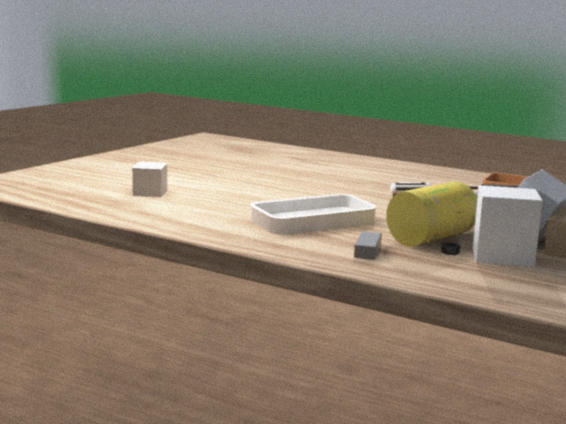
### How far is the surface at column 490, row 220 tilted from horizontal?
90°

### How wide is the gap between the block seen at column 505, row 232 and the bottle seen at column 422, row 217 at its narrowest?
22 mm

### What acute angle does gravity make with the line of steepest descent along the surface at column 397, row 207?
0°

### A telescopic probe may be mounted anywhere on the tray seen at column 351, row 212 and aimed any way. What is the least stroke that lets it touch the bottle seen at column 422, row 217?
57 mm

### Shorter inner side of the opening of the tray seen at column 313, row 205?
75 mm

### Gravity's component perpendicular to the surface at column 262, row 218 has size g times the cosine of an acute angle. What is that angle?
89°

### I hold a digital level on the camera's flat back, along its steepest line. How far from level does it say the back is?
75°

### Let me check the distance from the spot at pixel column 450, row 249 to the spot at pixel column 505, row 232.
69 mm

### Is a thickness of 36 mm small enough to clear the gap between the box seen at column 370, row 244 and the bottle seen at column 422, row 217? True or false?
false

